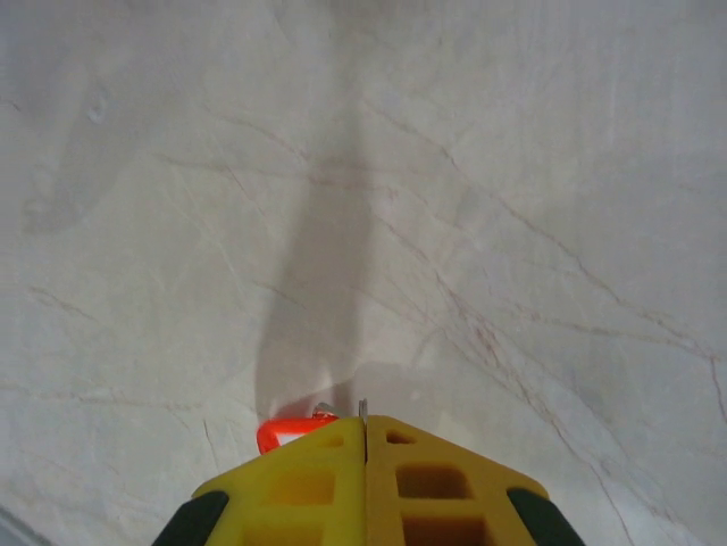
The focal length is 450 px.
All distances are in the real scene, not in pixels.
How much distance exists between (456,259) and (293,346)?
54 mm

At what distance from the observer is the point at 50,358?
166mm

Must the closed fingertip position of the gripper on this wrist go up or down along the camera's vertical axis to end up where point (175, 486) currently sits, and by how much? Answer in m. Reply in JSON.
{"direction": "down", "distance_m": 0.037}

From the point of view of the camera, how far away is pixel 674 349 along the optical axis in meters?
0.101

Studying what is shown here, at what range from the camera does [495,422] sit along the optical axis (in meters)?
0.115

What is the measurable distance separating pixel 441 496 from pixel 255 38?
0.421 ft

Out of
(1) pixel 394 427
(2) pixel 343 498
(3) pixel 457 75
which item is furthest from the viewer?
(3) pixel 457 75

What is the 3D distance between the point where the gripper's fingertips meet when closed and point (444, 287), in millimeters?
45

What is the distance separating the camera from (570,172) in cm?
10.6

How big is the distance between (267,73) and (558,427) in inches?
4.91

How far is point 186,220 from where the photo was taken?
0.466 feet

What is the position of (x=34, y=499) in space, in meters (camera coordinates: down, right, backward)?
(0.088, -0.126, -0.173)

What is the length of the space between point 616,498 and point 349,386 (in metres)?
0.072

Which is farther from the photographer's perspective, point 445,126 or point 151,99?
point 151,99

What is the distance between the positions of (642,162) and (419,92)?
56 mm

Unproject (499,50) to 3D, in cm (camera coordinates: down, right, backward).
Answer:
(-5.5, 3.5, -10.9)

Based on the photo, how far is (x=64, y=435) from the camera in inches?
6.53

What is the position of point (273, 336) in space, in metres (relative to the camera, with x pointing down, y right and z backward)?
(0.018, -0.026, -0.134)

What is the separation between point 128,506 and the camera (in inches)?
6.21

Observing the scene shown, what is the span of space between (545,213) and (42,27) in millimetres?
180

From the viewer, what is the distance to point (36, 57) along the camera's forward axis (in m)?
0.159

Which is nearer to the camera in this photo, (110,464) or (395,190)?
(395,190)

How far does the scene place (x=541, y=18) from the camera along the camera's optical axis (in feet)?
0.347

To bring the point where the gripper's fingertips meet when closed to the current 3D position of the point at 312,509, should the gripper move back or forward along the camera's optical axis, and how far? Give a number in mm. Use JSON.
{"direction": "back", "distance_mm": 33}

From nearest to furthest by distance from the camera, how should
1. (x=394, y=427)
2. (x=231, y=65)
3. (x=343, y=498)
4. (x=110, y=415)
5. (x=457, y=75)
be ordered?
(x=343, y=498), (x=394, y=427), (x=457, y=75), (x=231, y=65), (x=110, y=415)

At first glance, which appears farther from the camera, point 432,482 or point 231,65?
point 231,65

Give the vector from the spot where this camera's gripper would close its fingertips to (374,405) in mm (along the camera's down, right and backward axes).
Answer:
(2, 3, -33)
